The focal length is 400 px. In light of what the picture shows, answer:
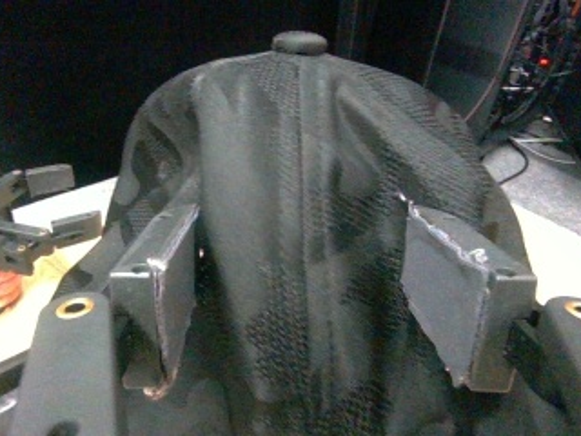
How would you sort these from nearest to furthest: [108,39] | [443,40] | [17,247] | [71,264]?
[17,247] → [71,264] → [108,39] → [443,40]

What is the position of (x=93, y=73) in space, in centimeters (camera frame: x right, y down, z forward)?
(-49.2, -36.1, 94.8)

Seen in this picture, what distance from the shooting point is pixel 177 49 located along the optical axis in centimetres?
106.7

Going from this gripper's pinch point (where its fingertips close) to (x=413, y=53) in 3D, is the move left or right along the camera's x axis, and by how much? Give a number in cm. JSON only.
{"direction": "right", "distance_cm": 46.2}

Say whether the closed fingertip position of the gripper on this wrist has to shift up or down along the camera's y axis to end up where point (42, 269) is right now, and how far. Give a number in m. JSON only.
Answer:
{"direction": "down", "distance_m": 0.045}

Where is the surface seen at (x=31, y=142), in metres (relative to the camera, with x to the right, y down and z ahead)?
(-0.639, -0.186, 0.926)

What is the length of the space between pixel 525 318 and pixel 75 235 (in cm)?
31.7

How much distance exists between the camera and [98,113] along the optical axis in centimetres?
100.3

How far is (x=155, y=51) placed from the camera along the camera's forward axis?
1028 millimetres

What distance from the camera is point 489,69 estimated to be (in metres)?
1.371

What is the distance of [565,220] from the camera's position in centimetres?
148.5

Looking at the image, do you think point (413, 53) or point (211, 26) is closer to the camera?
point (211, 26)

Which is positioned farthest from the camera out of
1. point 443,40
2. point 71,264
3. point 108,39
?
point 443,40

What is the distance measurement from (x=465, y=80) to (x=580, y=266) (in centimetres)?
119.9

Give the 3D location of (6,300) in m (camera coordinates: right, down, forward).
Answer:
(-0.257, 0.075, 0.337)

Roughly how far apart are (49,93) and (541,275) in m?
1.027

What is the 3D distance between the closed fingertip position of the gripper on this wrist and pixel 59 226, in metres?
0.259

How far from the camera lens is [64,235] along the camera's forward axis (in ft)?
0.982

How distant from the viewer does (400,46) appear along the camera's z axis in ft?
5.095

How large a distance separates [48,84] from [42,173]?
0.679 metres

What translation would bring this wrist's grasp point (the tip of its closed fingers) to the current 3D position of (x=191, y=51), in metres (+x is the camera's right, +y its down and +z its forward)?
(-0.283, -0.479, 0.989)

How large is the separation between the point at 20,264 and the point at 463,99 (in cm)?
152.5

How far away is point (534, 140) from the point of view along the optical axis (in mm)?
1888

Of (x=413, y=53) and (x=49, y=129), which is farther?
(x=413, y=53)

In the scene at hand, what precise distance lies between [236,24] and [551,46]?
1357 millimetres

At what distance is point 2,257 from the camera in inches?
10.98

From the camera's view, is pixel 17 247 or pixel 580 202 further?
pixel 580 202
